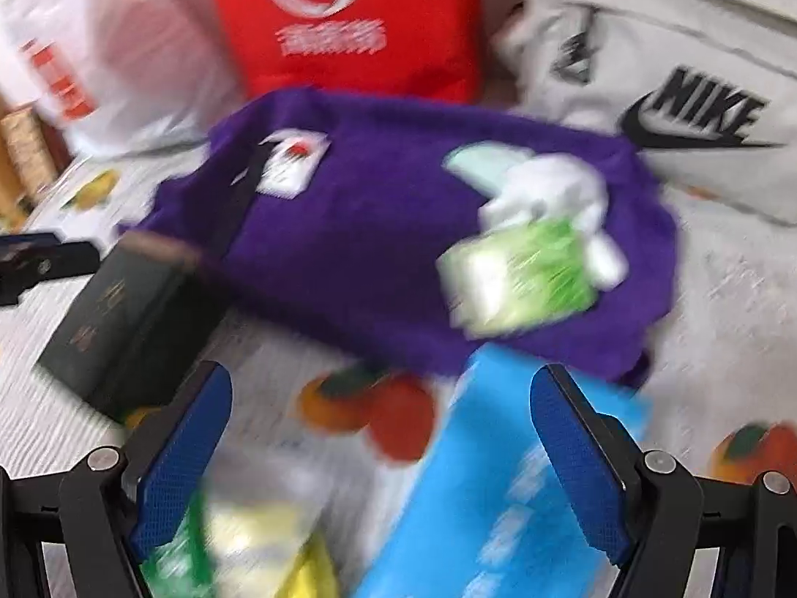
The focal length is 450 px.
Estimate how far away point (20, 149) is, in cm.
68.6
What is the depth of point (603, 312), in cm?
21.8
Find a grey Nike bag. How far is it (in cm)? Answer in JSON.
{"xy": [743, 99], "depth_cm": 23.4}
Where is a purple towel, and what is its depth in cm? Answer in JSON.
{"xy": [337, 263], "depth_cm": 30.9}
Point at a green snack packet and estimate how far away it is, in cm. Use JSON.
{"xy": [519, 277], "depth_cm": 23.9}
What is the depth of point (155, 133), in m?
0.410
